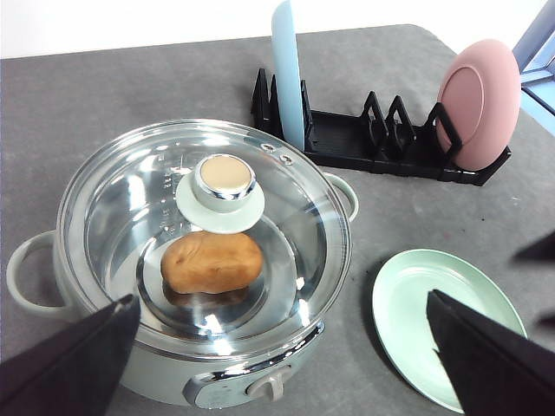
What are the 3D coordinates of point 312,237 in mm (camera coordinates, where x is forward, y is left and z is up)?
(398, -24, -30)

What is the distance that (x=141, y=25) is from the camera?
2.219ft

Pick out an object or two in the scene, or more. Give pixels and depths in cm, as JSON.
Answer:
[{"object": "pale green knob", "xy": [224, 177], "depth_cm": 29.7}, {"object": "pink plate", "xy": [475, 100], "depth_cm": 58.0}]

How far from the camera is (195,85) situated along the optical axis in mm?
668

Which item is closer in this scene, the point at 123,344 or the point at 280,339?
the point at 123,344

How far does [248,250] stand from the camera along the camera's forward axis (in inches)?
14.74

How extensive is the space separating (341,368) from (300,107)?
308 millimetres

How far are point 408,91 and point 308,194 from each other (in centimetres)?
53.7

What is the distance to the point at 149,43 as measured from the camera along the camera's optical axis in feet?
2.331

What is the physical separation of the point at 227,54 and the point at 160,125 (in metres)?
0.422

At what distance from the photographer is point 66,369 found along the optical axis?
0.264 ft

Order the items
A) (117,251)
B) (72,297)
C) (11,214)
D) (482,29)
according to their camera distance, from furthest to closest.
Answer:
(482,29)
(11,214)
(117,251)
(72,297)

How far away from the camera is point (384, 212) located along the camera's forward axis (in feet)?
1.948

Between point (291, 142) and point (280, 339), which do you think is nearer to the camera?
point (280, 339)

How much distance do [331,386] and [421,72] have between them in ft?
2.394

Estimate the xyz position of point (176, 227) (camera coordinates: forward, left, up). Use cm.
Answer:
(43.5, 12.4, -2.2)

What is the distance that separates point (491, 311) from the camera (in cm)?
51.2

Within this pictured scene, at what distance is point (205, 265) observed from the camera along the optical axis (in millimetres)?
357
